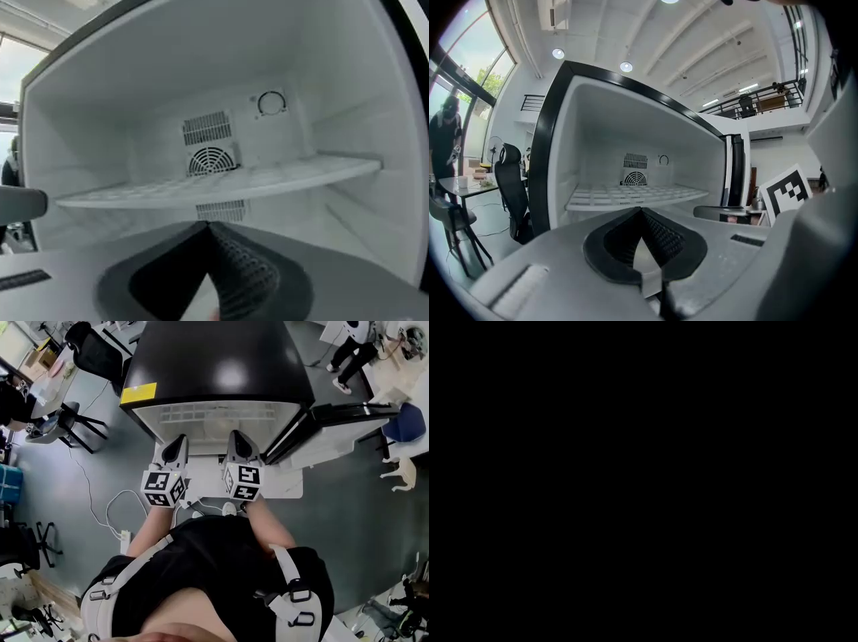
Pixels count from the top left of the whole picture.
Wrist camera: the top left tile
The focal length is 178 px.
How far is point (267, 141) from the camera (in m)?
0.289
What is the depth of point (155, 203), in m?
0.153
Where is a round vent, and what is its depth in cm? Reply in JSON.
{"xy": [212, 159], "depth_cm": 30.6}
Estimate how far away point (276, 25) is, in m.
0.160
